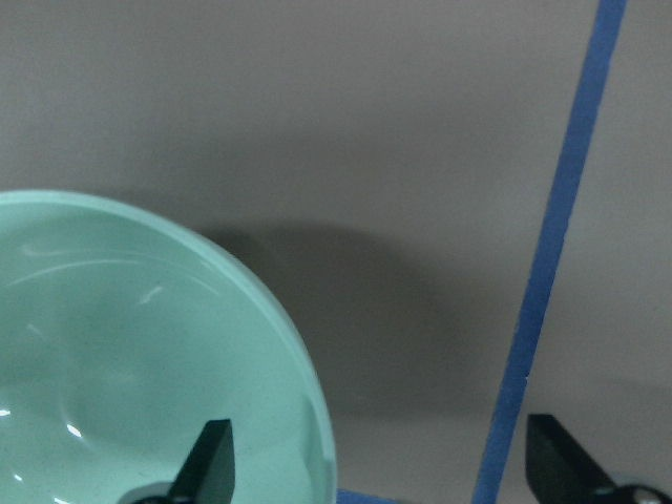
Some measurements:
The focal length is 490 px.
Compared with the jaws, the green bowl at <141, 336> is off to the left.
Looking down the gripper's axis, the fingertips are behind the green bowl at <141, 336> by 1.2 inches.
The gripper, to aim squarely at the green bowl at <141, 336>, must move in the image up.
